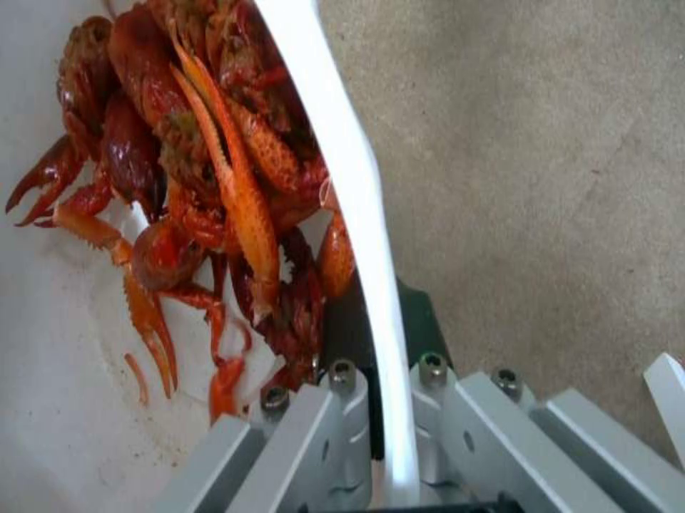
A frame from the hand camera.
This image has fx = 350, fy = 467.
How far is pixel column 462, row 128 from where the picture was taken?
68.8 centimeters.

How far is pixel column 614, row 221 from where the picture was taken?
62.2 centimeters.

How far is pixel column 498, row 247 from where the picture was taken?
70.9 centimeters.

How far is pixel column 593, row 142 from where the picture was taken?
60.3 centimeters.

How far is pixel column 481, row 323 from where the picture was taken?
75.4 centimeters.

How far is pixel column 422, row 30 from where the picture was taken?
67.6 centimeters.

